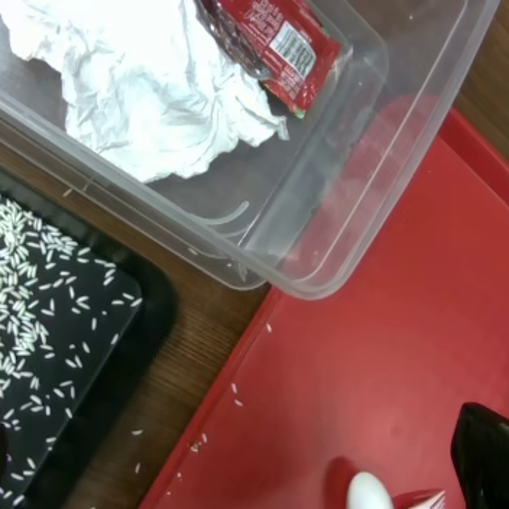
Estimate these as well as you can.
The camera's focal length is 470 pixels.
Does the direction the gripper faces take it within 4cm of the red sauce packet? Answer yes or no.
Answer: no
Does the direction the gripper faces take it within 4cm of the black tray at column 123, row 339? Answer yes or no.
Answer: no
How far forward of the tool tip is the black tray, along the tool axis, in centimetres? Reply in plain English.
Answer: Approx. 14.8cm.
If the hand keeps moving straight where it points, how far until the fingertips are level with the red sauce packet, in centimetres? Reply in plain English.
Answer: About 22.7cm.
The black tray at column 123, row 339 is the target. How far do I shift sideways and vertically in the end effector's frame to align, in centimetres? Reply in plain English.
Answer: It's 5.9cm to the left and 8.3cm down.
